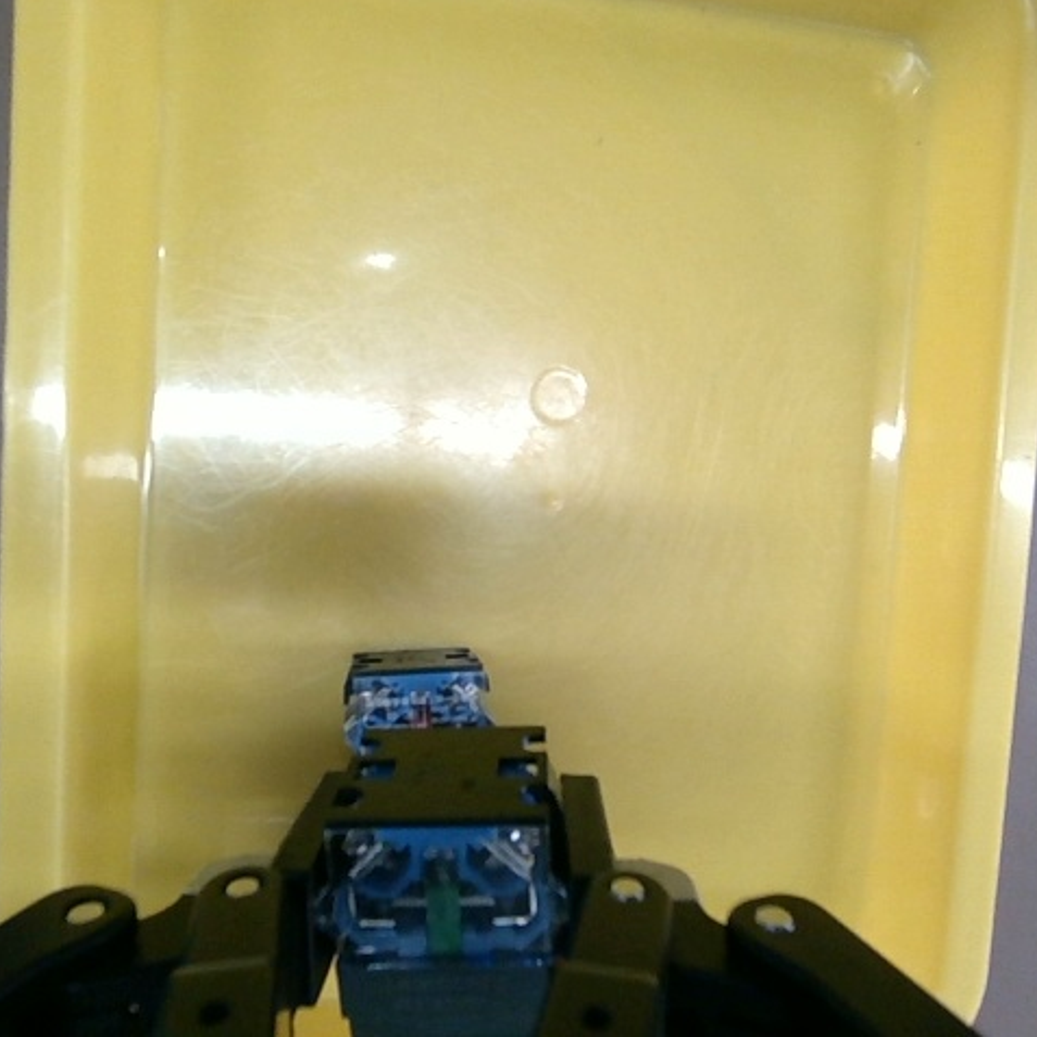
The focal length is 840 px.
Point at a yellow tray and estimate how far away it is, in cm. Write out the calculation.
Position in the image: (583, 335)
Edges: (5, 475), (1029, 504)
Apparent size = √((1029 - 5)² + (504 - 475)²) = 1024 px
Real size ≈ 26.3 cm
Distance = focal length × real size / apparent size = 840 × 26.3 / 1024 = 21.6 cm
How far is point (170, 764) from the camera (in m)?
0.219
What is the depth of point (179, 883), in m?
0.221
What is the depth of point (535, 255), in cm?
23.2
